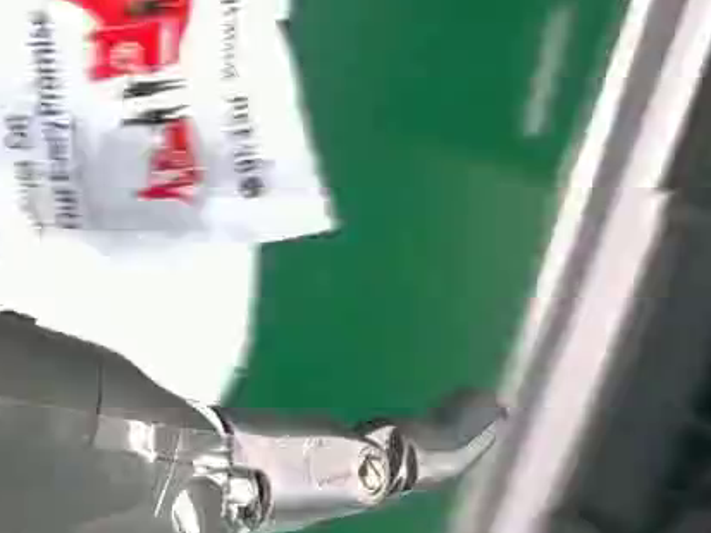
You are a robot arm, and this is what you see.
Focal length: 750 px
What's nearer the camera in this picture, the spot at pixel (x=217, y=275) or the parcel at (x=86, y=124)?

The parcel at (x=86, y=124).

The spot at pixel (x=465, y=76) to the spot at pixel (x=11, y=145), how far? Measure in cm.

25.9 cm.

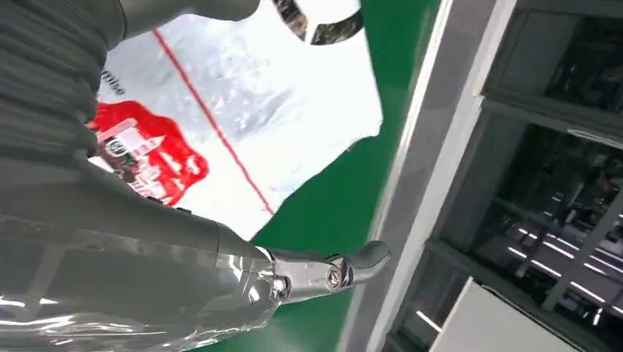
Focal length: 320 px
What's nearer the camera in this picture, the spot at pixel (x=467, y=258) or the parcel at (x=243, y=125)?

The parcel at (x=243, y=125).

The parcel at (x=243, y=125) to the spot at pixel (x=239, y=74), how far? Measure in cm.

5.1 cm.

